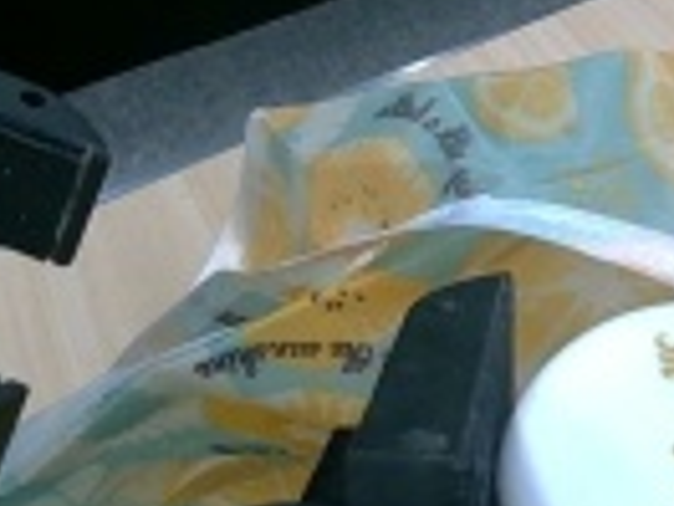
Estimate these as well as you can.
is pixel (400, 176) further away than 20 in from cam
nope

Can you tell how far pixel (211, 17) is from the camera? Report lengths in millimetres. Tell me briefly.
From the viewpoint of this photo, pixel (211, 17) is 1285 mm away.

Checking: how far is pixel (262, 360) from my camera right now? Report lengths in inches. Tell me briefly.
From where the picture was taken, pixel (262, 360) is about 7.4 in away.

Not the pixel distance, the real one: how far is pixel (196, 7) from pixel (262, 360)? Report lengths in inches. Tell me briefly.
Pixel (196, 7) and pixel (262, 360) sit about 44.2 in from each other.

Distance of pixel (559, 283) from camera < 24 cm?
yep

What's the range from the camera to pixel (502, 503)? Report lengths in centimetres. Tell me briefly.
In this image, the depth of pixel (502, 503) is roughly 7.5 cm.

